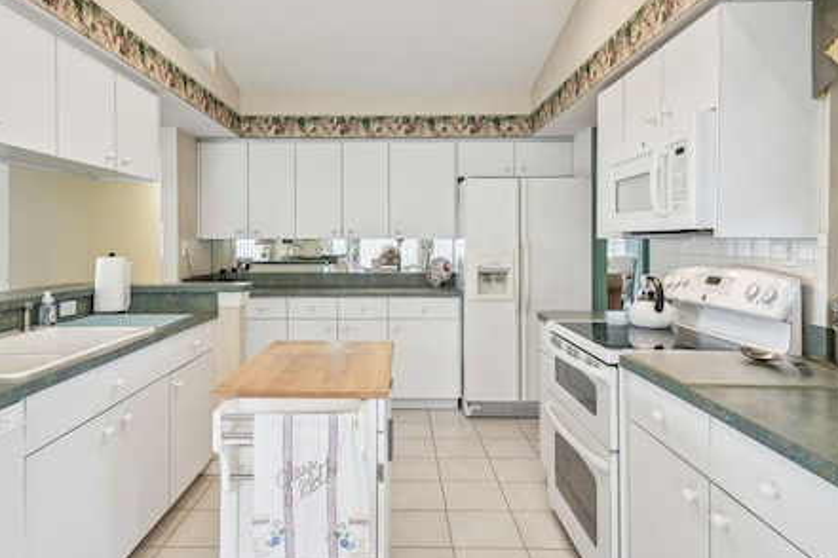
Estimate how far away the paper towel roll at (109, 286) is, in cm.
275.5
